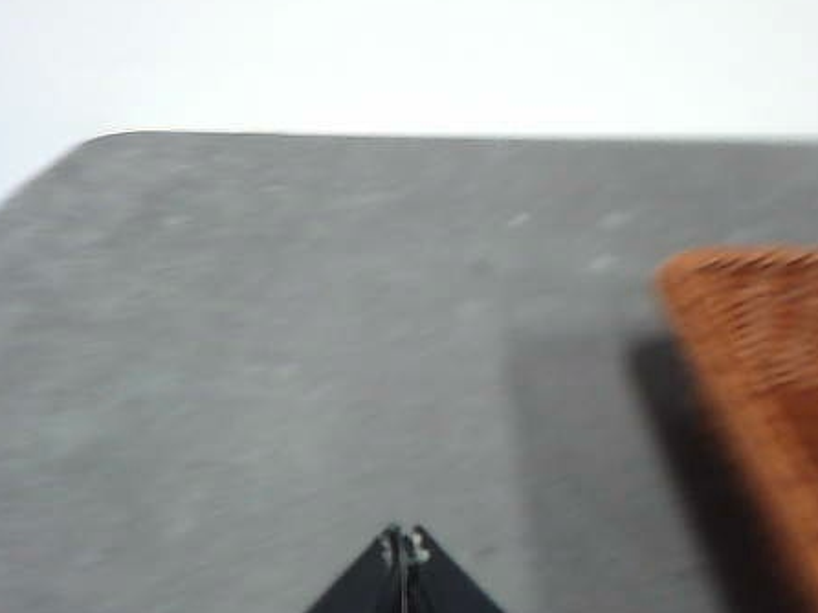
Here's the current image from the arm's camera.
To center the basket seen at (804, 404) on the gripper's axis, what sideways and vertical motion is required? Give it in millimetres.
Move the gripper 176 millimetres to the right and 65 millimetres down.
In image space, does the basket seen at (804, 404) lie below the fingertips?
No.
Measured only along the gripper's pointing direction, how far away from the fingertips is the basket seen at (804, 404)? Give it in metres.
0.228 metres.
